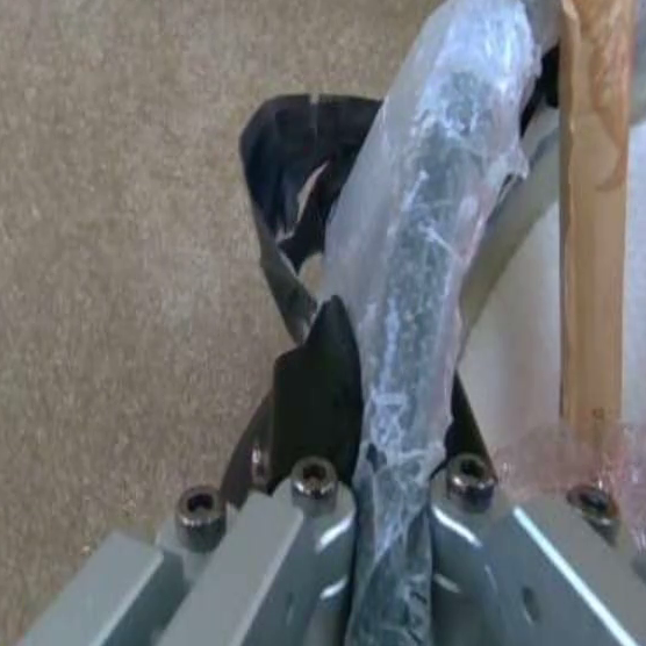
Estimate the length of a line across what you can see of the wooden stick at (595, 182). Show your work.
Physical size: about 1.3 cm
Edges: (560, 181), (625, 183)
Size in the image = sqrt((625 - 560)^2 + (183 - 181)^2) = 65 px
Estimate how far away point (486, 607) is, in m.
0.09
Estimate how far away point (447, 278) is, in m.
0.10
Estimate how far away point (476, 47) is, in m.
0.10
